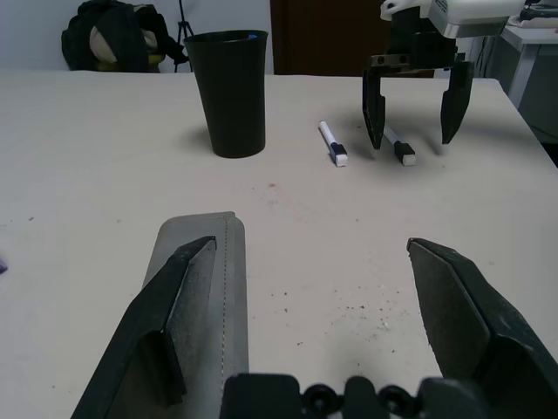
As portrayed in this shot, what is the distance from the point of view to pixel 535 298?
0.194m

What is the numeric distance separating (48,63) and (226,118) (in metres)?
1.574

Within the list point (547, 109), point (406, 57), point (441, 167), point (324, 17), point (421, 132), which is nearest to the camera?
point (406, 57)

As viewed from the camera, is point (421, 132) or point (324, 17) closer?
point (421, 132)

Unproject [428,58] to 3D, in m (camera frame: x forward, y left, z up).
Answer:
(0.280, -0.123, 0.128)

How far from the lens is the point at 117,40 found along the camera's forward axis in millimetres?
1348

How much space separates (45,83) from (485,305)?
920 millimetres

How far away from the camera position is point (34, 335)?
19.2cm

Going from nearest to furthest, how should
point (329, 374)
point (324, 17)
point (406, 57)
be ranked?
point (329, 374)
point (406, 57)
point (324, 17)

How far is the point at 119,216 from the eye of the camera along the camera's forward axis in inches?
11.38

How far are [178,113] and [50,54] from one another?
1.391m

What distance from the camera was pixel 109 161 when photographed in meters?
0.385

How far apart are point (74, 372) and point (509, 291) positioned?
9.56 inches

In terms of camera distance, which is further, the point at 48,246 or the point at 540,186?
the point at 540,186

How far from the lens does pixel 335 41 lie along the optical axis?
1879 millimetres

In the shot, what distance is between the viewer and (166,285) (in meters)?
0.090

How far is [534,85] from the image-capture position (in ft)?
4.226

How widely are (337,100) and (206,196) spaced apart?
30.7 centimetres

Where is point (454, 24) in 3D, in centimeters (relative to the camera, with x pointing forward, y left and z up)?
(23.5, -12.1, 13.1)

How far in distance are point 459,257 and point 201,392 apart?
0.108 metres

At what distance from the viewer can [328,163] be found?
1.149 feet

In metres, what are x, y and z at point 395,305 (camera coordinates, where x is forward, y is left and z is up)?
(0.197, -0.066, -0.053)

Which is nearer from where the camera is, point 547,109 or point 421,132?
point 421,132
